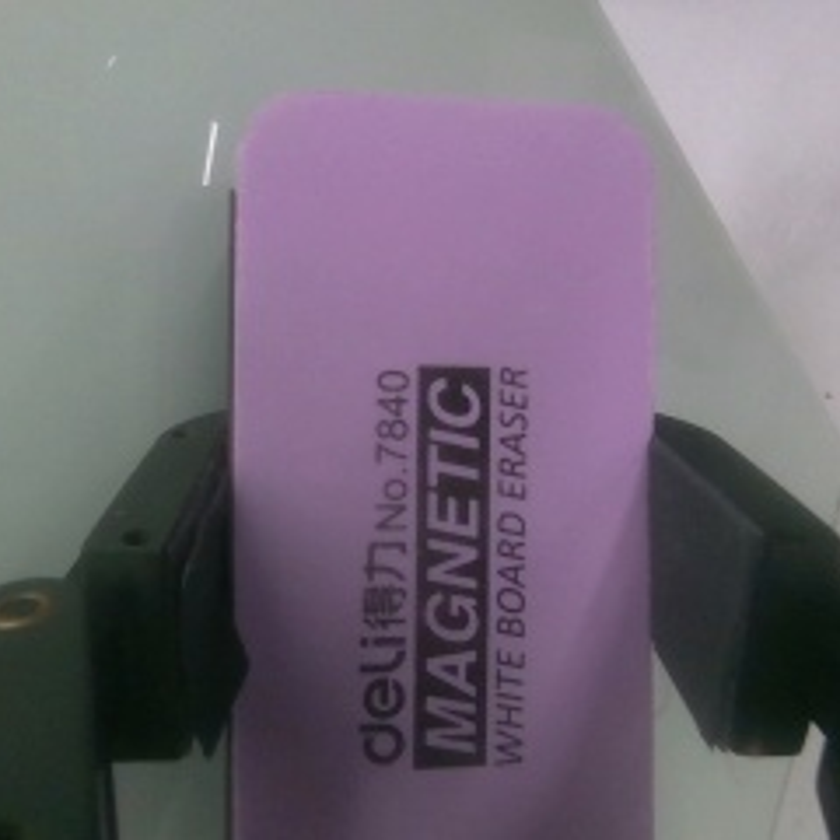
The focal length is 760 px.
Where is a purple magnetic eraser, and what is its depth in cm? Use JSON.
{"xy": [442, 264], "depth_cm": 8.5}
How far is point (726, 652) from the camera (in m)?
0.072
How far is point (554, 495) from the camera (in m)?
0.084
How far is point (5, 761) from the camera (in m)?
0.049
